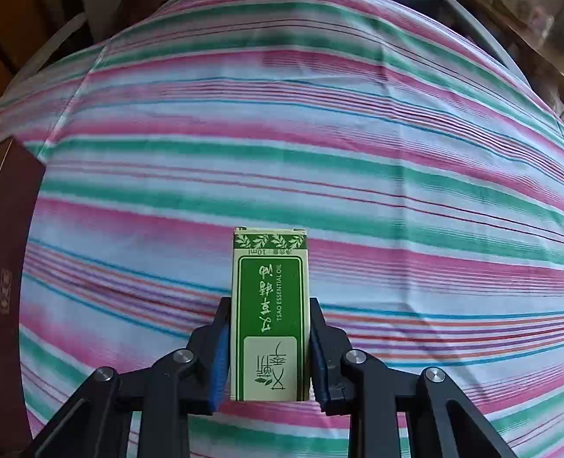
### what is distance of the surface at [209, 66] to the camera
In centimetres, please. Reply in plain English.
From the viewpoint of this photo, the surface at [209, 66] is 21.9 centimetres away.

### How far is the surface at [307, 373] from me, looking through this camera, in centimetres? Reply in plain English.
The distance between the lens and the surface at [307, 373] is 8.5 centimetres.

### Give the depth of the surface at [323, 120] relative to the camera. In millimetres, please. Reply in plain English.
Seen from the camera, the surface at [323, 120] lies at a depth of 193 millimetres.

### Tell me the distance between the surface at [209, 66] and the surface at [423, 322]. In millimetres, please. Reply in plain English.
Taking depth into account, the surface at [209, 66] and the surface at [423, 322] are 276 millimetres apart.

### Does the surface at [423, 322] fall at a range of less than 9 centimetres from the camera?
no

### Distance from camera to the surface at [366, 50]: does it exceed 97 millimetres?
yes

